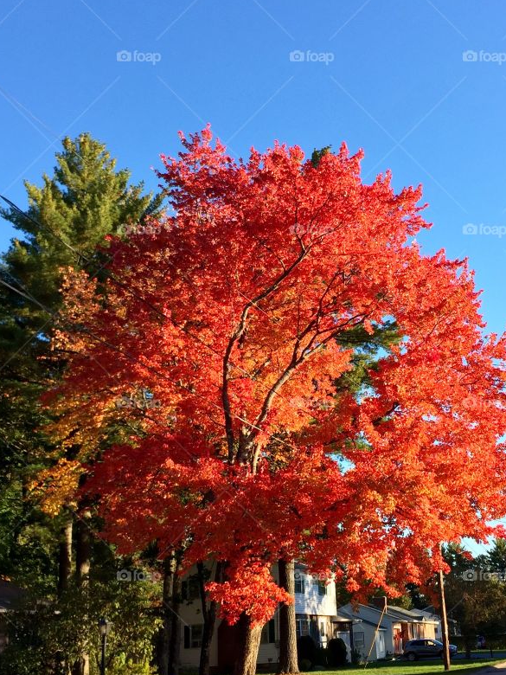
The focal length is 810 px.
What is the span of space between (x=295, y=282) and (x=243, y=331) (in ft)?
6.58

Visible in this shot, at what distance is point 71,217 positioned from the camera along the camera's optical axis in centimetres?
3053

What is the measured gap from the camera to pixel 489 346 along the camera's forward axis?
68.3 feet

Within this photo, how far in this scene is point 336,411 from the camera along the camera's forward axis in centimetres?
2025

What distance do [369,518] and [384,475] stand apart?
1.05m

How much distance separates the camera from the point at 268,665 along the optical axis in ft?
160

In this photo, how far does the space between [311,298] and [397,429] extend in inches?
167

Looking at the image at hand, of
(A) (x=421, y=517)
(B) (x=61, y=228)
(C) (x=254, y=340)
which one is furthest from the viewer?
(B) (x=61, y=228)

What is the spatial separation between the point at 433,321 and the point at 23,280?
636 inches

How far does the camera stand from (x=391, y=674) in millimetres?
33763

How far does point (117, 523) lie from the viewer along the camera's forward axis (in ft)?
69.2

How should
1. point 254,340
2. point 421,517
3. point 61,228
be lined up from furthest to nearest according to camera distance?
point 61,228
point 254,340
point 421,517

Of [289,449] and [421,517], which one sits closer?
[421,517]

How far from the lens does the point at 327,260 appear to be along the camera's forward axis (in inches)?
771

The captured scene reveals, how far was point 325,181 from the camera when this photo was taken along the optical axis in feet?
61.5

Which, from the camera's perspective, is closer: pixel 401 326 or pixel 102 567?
pixel 401 326

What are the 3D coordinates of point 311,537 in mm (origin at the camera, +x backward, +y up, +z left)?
(-19242, -4811, -1418)

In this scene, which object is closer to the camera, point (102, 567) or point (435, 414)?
point (435, 414)

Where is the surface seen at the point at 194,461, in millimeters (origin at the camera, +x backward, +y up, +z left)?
(-19988, -3070, 1444)

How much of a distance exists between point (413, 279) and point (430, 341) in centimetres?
161

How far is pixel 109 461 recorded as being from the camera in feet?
66.4

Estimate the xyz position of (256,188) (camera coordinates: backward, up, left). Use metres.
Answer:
(-19.14, 3.52, -0.09)

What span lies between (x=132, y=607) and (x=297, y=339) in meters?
9.15
